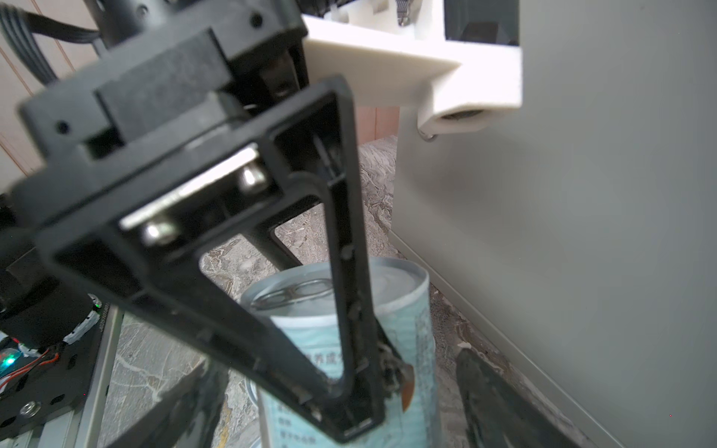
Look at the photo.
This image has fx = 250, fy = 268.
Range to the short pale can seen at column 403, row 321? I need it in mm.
Estimated at 73 mm.
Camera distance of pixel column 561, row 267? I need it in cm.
The depth is 17.3 cm.
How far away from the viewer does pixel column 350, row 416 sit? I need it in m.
Roughly 0.065 m.
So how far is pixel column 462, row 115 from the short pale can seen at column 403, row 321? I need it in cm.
Around 7.8 cm, point to point.
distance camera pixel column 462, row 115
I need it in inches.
Roughly 3.9 in.
